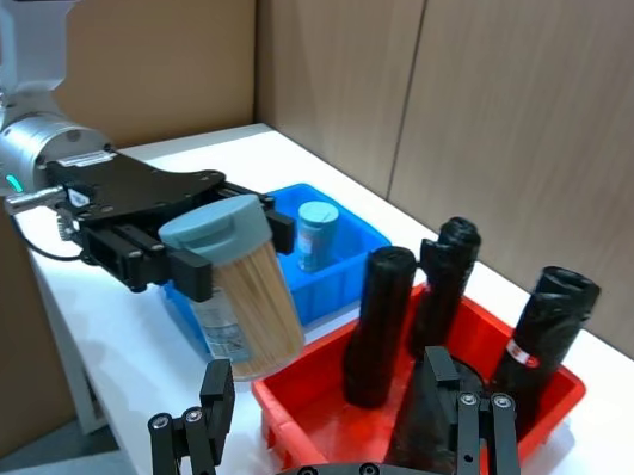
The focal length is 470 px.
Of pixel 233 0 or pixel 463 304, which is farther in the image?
pixel 233 0

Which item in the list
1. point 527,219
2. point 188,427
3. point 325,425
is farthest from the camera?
point 527,219

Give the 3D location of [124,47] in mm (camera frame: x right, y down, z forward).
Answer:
(-319, -317, 766)

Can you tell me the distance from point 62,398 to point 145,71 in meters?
0.726

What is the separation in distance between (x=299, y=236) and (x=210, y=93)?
47.4 cm

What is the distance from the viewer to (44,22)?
0.252 metres

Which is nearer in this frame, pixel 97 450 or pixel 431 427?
pixel 431 427

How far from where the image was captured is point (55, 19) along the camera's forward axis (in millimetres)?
254

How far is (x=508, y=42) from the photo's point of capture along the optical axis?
0.541 metres

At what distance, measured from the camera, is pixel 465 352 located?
501 millimetres

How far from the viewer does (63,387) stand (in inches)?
40.08

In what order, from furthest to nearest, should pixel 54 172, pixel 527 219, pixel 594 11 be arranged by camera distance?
pixel 527 219 → pixel 594 11 → pixel 54 172

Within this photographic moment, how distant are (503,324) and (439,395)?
0.349 m

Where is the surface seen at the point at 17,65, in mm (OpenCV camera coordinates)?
(-171, -99, 263)

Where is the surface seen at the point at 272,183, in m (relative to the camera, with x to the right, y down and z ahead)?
(-0.075, -0.093, 0.799)

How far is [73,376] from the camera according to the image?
996mm

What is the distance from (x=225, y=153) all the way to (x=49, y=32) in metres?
0.617

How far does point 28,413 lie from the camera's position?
0.992 m

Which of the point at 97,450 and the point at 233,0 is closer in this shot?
the point at 233,0

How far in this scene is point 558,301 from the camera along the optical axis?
36.3cm

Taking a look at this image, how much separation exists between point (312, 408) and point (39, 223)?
47.2cm

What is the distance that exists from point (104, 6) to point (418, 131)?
523 mm

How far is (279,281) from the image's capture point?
0.748 ft
